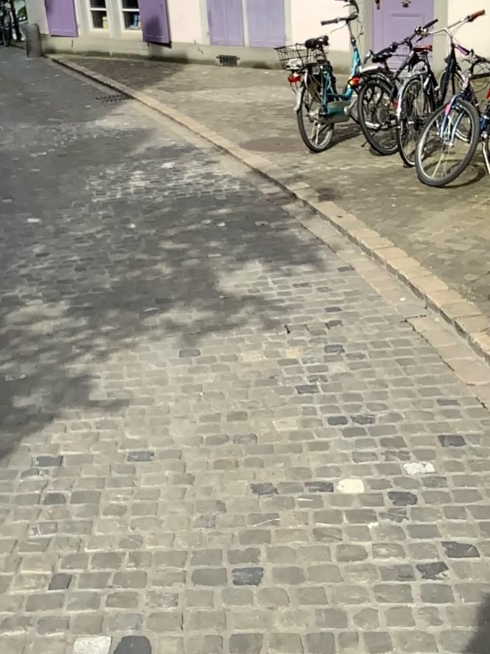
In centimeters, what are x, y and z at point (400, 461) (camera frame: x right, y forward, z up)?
(55, 339, -47)

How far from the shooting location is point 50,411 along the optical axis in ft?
12.7

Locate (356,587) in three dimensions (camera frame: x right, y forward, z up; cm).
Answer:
(31, 268, -73)

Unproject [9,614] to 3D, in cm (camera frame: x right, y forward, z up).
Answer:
(-63, 258, -77)

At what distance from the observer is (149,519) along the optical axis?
3054mm

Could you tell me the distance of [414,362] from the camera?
4208 millimetres

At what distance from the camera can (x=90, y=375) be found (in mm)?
4222

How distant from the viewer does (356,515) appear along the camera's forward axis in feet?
10.00

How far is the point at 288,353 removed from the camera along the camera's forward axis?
437 centimetres

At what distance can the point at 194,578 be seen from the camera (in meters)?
2.73

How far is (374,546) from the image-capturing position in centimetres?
288

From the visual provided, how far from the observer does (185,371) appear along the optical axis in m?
4.22
